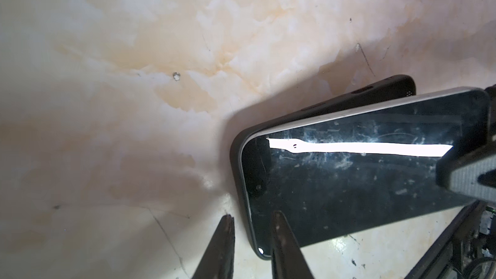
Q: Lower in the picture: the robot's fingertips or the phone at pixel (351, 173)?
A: The robot's fingertips.
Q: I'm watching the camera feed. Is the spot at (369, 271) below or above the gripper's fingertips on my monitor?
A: Below.
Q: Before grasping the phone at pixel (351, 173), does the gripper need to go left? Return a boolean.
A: False
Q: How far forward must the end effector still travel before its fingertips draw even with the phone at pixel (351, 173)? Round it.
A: 3 centimetres.
